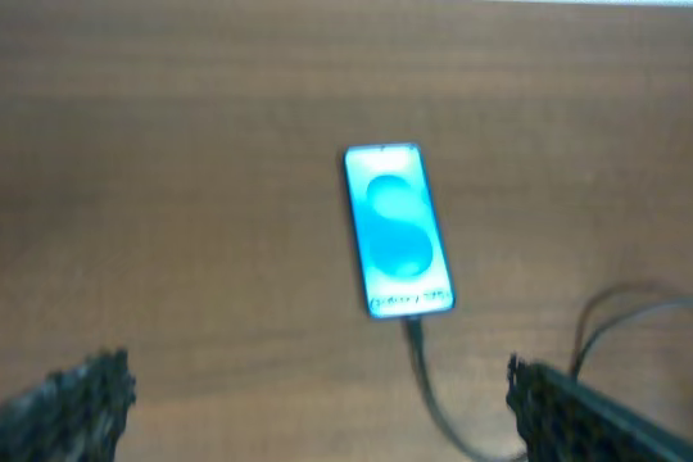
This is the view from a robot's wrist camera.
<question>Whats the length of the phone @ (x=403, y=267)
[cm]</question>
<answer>15.9 centimetres.</answer>
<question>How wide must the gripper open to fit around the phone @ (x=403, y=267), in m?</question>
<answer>0.073 metres.</answer>
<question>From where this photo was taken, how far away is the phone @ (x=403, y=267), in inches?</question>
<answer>13.9 inches.</answer>
